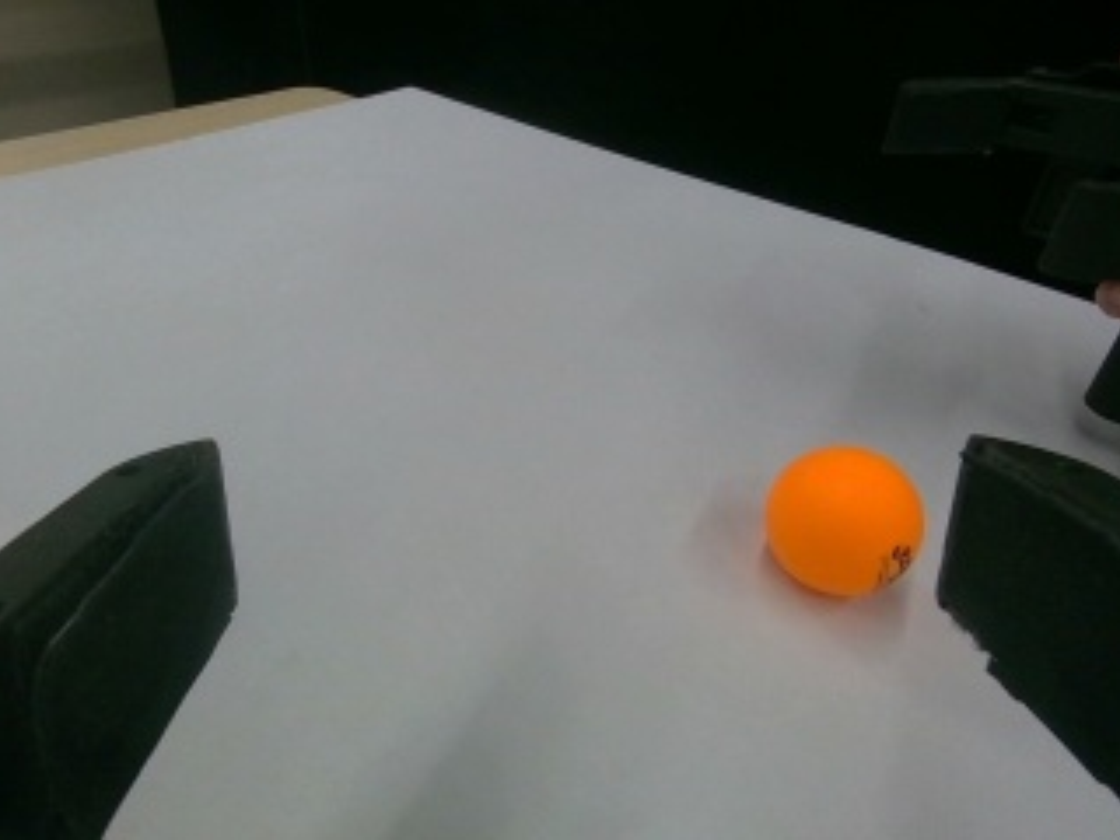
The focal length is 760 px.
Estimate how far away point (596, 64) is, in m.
0.93
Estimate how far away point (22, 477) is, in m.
0.21
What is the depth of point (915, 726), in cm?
18.2
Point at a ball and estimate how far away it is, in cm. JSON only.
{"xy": [845, 505], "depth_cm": 19.1}
